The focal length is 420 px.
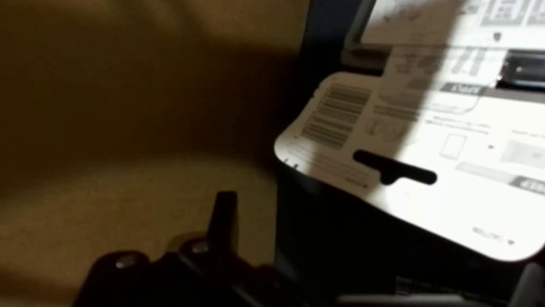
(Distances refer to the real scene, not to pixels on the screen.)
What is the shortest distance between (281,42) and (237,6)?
0.03 metres

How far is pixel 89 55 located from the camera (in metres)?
0.16

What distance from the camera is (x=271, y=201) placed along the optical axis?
0.24 metres

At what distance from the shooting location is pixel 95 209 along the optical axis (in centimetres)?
16.9

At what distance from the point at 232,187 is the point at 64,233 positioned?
0.09 meters

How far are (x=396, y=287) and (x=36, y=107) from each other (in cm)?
15.9

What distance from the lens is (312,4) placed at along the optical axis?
0.24 m

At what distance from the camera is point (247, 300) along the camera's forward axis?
8.7 centimetres

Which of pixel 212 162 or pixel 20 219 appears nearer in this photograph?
pixel 20 219

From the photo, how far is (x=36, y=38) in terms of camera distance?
0.14m

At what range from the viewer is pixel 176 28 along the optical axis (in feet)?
0.61

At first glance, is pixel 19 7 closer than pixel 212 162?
Yes

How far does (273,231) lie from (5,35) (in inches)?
6.40

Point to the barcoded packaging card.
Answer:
(467, 149)

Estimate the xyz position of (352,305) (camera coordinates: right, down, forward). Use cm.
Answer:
(1.9, 3.6, 9.7)

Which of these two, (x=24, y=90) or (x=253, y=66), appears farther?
(x=253, y=66)

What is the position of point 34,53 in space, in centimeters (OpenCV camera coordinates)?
(-8.1, -3.4, 14.5)

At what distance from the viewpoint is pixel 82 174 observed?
164 millimetres
